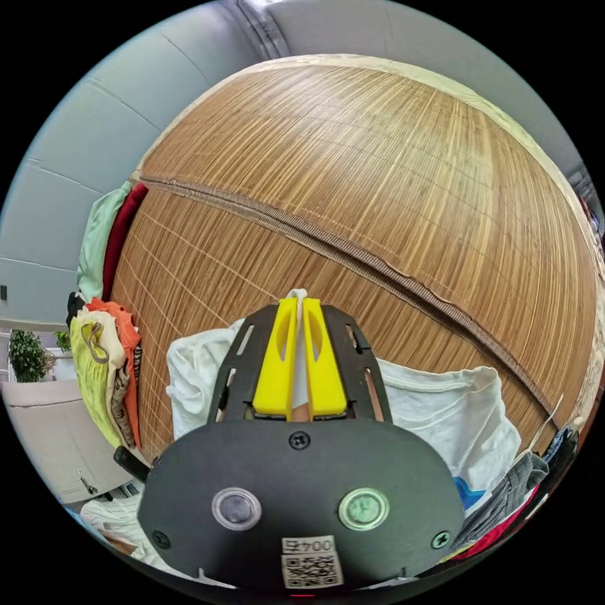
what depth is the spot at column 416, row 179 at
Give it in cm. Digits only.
18.1
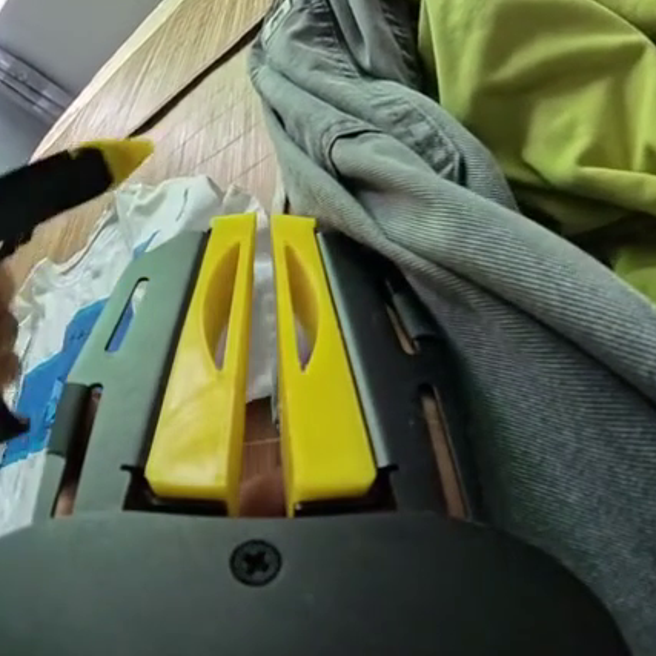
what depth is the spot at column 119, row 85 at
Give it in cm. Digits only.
96.6
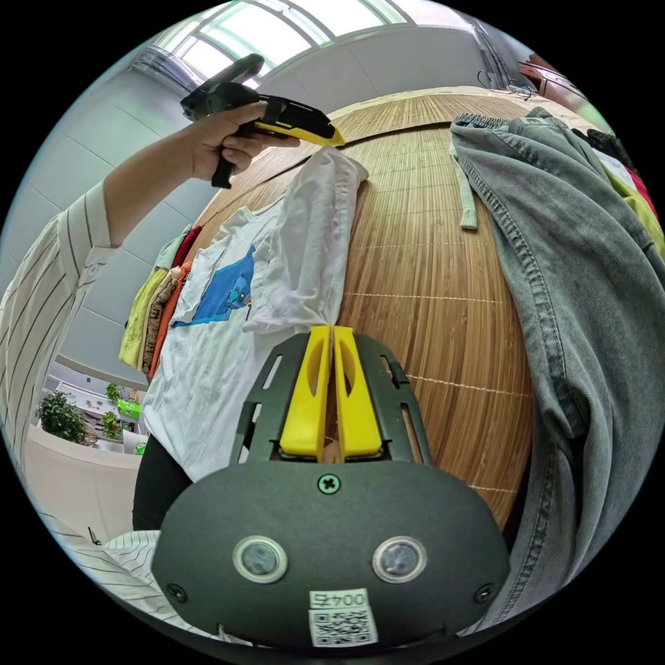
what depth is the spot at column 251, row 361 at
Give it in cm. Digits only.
23.6
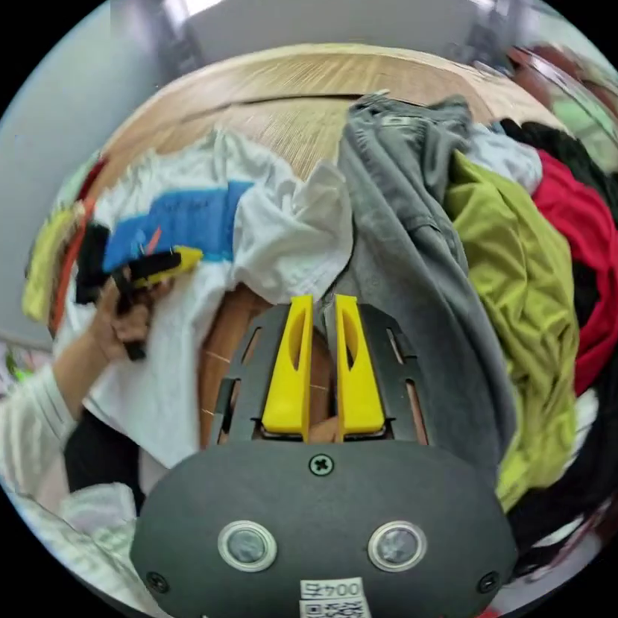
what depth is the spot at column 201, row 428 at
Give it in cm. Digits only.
23.9
